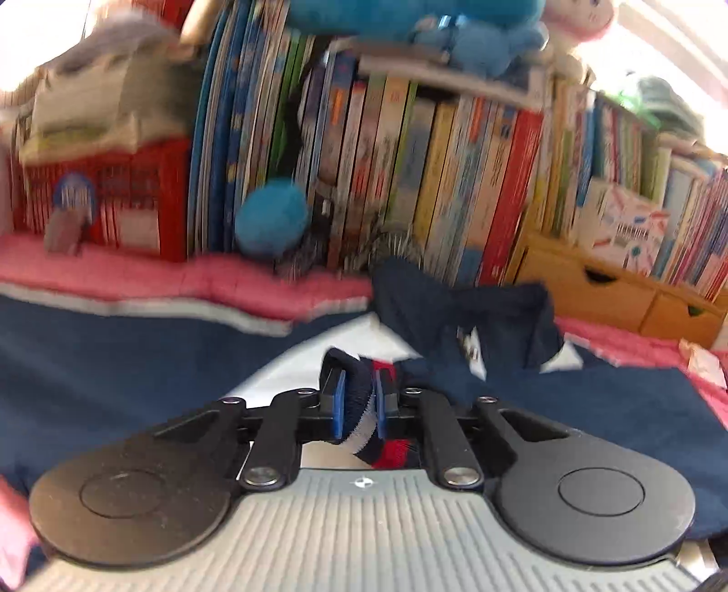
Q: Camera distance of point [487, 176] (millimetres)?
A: 344 millimetres.
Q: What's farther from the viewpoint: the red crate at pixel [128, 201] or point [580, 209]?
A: Point [580, 209].
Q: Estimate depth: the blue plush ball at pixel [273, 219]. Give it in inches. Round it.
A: 12 inches.
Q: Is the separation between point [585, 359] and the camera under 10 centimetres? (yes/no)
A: No.
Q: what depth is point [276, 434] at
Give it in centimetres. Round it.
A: 7 centimetres.
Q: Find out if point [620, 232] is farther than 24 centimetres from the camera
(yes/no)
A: Yes.
